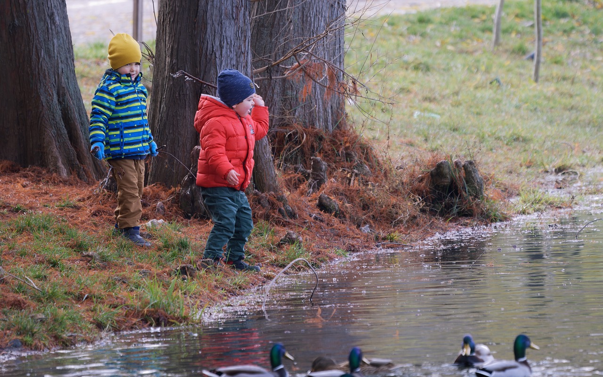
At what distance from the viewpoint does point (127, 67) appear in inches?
558

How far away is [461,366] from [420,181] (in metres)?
12.7

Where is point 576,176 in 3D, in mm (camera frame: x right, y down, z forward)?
(5086, -222, 27141)

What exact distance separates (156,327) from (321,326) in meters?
1.29

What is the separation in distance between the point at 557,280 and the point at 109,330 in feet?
13.6

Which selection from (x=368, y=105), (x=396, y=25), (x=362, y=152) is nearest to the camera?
(x=362, y=152)

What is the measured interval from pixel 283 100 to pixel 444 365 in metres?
12.7

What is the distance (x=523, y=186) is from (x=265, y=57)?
6724 mm

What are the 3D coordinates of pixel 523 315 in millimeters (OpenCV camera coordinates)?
(1567, 892, 10367)

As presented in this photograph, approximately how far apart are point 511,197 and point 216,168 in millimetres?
11521

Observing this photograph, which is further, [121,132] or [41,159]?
[41,159]

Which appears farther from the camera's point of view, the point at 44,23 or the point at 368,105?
the point at 368,105

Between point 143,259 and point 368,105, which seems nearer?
point 143,259

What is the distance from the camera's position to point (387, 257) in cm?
1595

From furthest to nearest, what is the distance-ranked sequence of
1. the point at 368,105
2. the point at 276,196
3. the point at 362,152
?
the point at 368,105
the point at 362,152
the point at 276,196

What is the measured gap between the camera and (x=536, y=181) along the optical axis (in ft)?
86.6

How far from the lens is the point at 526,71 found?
44844 millimetres

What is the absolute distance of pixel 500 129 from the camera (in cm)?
3278

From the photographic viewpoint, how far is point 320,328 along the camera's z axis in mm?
10125

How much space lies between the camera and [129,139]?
14.2 meters

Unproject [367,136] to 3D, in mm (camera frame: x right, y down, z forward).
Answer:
(1221, -967, 27297)

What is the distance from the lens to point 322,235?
1695 cm

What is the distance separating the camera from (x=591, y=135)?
33812 millimetres
